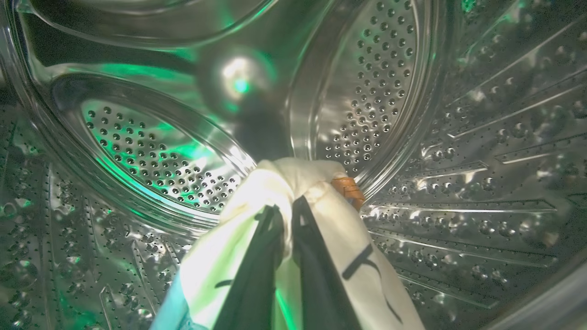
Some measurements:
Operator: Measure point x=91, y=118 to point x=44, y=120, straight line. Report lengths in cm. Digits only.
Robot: 4.4
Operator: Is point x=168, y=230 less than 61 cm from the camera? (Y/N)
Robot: Y
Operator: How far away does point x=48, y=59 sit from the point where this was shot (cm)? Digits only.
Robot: 20.9
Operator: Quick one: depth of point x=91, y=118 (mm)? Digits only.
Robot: 258
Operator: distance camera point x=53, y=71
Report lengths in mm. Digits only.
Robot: 216
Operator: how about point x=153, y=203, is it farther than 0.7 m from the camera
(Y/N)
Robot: N
